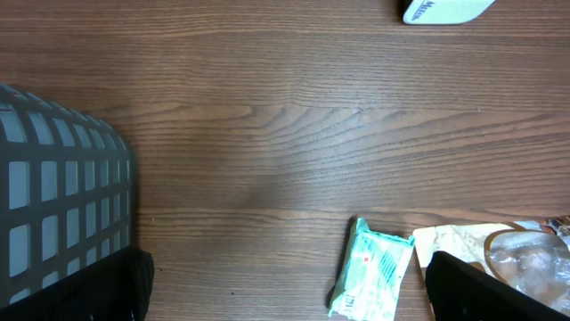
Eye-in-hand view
Prompt: In a straight line, is the grey slotted plastic basket at (68, 173) more than 10 cm from where the gripper's fingertips are? Answer in JSON.
Response: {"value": true}

Prompt: Please indicate whether the gripper jaws are to the right or left of the packet at (378, 252) in the image. Answer in JSON.
Response: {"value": "left"}

Prompt: The grey slotted plastic basket at (68, 173) is fixed in place. Closer to the camera or farther from it: which way does the packet at (378, 252) have to go to reach it? Answer in JSON.
Response: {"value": "closer"}

